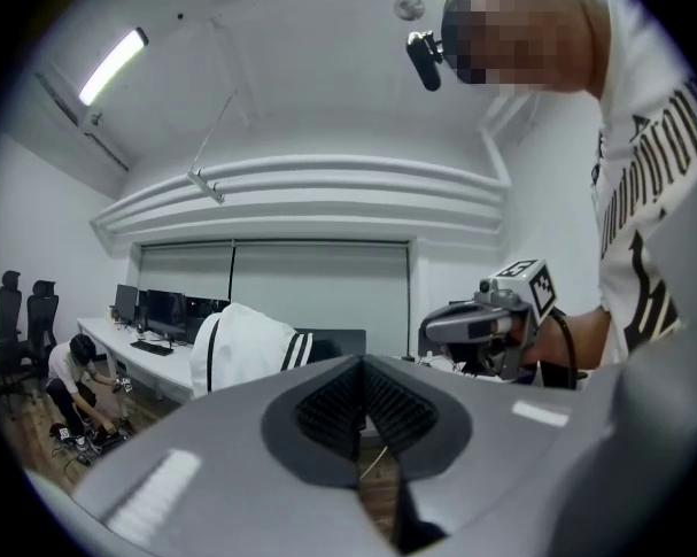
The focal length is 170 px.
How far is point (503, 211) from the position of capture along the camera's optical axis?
1.35 m

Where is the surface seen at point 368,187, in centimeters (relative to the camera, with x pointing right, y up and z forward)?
(13.3, 63.1, 111.4)

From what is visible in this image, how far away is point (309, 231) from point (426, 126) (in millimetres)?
1752

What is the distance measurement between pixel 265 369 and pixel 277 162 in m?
1.11

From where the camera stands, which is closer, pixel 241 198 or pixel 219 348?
pixel 219 348

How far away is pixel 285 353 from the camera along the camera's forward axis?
0.948 feet

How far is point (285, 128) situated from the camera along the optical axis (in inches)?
56.59

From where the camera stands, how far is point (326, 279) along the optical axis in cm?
157.9

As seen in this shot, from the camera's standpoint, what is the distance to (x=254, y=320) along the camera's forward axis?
0.32m

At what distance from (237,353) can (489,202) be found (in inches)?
69.47

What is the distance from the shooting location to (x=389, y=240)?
1602 mm

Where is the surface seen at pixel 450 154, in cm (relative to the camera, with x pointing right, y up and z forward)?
(106.3, 130.4, 141.6)

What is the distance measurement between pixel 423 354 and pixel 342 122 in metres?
2.34

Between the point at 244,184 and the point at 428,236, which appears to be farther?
the point at 428,236

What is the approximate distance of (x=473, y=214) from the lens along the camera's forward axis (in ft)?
4.36

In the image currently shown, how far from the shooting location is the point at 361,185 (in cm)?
109.7

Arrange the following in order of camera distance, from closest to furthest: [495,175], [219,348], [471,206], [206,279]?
[219,348]
[495,175]
[471,206]
[206,279]

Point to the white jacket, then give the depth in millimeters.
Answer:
(245,347), 274 millimeters
